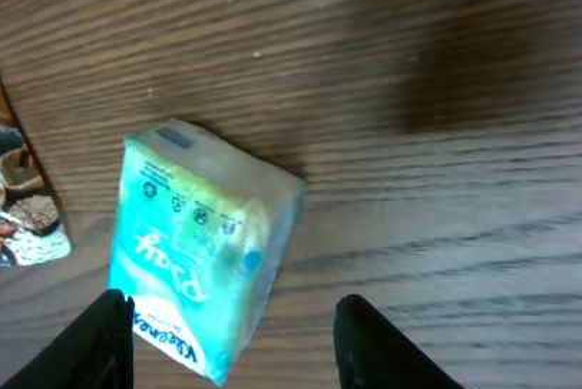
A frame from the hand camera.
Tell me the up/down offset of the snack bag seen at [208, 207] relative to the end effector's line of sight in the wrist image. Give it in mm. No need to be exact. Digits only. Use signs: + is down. -4
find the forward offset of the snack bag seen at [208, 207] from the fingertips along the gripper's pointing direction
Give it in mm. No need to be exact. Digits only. 36
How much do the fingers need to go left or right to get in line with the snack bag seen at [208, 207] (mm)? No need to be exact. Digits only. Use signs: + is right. -10
